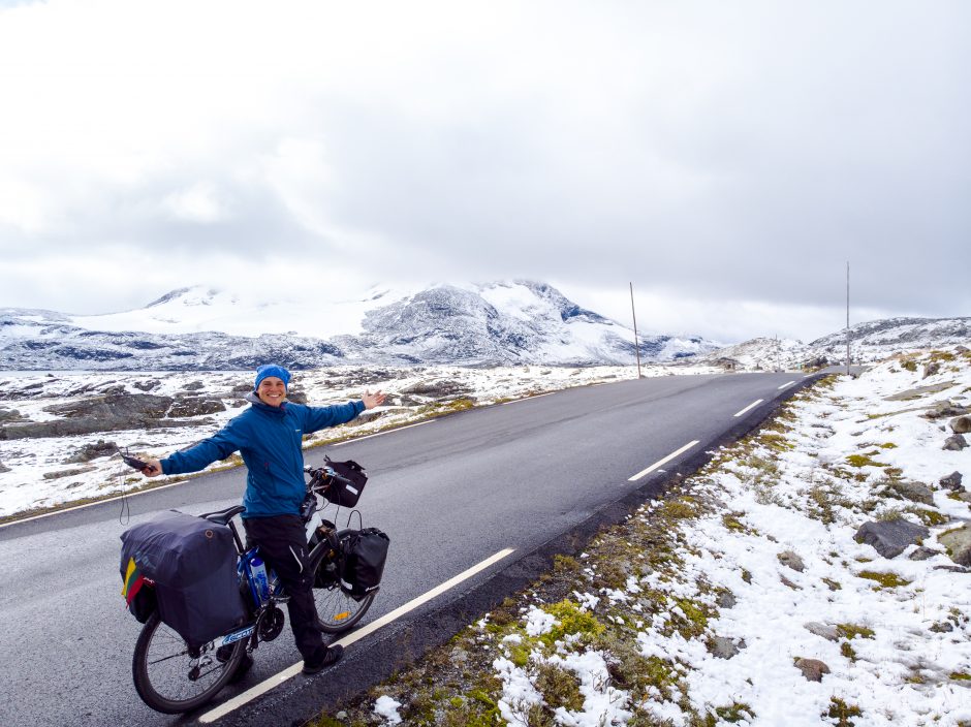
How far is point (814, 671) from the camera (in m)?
5.215
